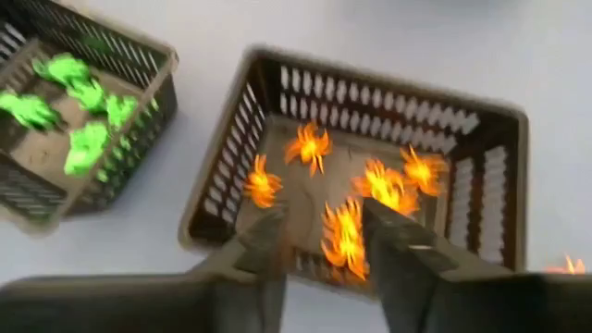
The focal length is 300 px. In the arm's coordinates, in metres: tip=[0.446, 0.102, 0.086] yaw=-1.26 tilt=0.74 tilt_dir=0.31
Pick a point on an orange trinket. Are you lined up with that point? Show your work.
Orange trinket: pixel (344, 230)
Going straight down, the gripper lands at: (312, 245)
Error right in the picture ≈ 0.020 m
Error up in the picture ≈ 0.008 m
Picture right, in the arm's axes = (cos(yaw), sin(yaw)) = (cos(-1.26), sin(-1.26)) = (0.306, -0.952)
Picture up, in the arm's axes = (-sin(yaw), cos(yaw)) = (0.952, 0.306)
Move = error right × picture right + error up × picture up = 0.020 × (0.306, -0.952) + 0.008 × (0.952, 0.306) = (0.014, -0.017) m
Goal = tip + move = (0.446, 0.102) + (0.014, -0.017) = (0.460, 0.085) m
Distance to move = √(0.014² + (-0.017)²) = 0.022 m
Lined up (within 0.02 m)? 0.022 ≥ 0.02, so no
